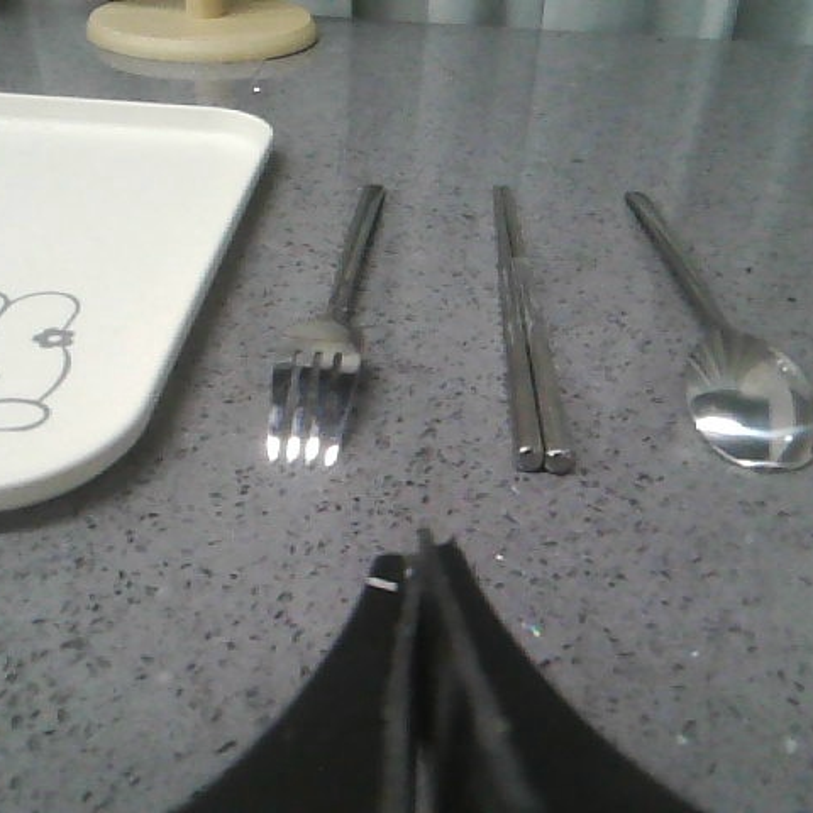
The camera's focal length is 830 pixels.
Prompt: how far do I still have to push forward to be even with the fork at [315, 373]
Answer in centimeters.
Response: 11.7

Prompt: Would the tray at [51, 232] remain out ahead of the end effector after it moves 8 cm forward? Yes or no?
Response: yes

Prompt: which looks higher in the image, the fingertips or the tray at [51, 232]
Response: the tray at [51, 232]

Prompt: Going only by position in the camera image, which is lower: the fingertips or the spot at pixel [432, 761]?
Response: the spot at pixel [432, 761]

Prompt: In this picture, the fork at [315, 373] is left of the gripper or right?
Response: left

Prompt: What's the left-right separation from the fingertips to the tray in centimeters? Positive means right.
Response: -13.5

